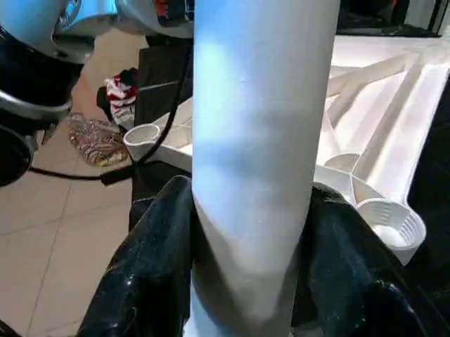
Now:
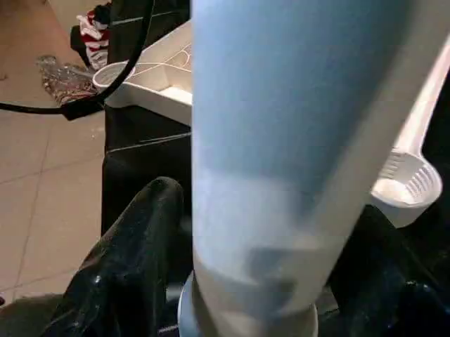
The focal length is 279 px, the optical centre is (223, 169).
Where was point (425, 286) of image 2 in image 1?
on the gripper
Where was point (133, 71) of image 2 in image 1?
[158, 132]
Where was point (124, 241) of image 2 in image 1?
on the gripper
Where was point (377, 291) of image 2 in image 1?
on the gripper
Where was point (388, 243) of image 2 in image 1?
on the gripper
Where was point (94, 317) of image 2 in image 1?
on the gripper
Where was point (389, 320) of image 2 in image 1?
on the gripper
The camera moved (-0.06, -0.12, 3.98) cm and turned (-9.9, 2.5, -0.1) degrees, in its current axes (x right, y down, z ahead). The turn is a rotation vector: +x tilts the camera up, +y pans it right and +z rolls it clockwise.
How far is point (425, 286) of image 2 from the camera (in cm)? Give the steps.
Same point in image 1: it moves with the camera, so can't triangulate
Depth ≈ 5.7 cm
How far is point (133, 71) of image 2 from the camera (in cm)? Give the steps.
Same point in image 1: (158, 132)
Lens distortion: small
Without the rotation = (158, 132) rotated by (9.9, -2.5, 0.1) degrees = (142, 80)
Parallax in x = 142 − 133 = 9 px, too small to triangulate
Depth ≈ 34.7 cm
